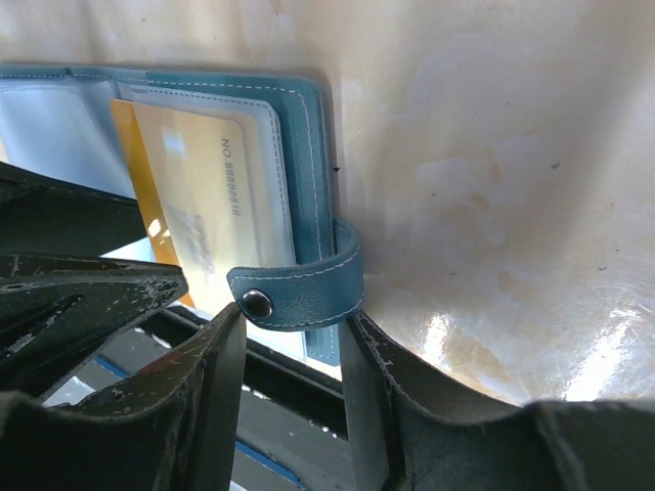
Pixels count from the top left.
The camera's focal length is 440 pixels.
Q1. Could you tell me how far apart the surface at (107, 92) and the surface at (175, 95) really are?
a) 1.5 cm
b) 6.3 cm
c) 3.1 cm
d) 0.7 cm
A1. c) 3.1 cm

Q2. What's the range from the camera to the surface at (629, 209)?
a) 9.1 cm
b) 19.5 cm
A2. a) 9.1 cm

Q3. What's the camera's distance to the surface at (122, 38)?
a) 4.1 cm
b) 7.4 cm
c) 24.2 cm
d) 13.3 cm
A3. d) 13.3 cm

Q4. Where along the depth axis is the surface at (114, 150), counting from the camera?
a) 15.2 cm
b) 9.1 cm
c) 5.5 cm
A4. a) 15.2 cm

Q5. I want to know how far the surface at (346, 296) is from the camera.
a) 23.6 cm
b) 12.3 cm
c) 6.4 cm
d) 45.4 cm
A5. b) 12.3 cm

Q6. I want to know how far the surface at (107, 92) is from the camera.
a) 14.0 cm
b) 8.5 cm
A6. a) 14.0 cm

